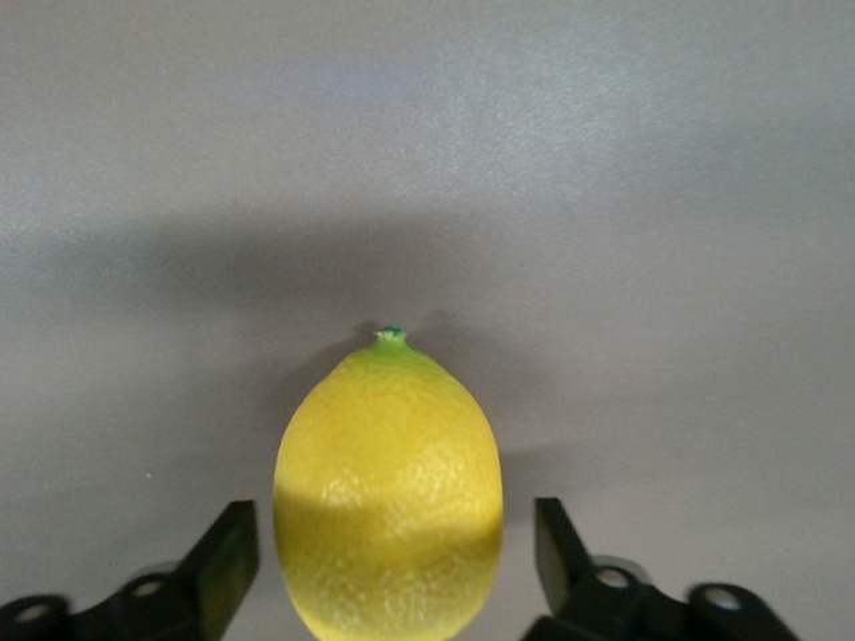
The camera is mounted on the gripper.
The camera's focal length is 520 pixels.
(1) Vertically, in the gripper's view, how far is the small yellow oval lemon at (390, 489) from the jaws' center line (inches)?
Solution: Up: 0.9 inches.
